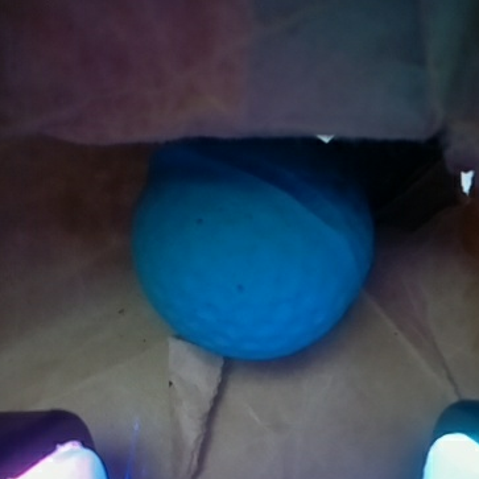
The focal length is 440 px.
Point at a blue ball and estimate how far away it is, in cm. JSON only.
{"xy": [250, 252], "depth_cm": 6.2}
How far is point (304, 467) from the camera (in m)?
0.08
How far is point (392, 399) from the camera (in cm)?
8.6
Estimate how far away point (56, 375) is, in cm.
8.2
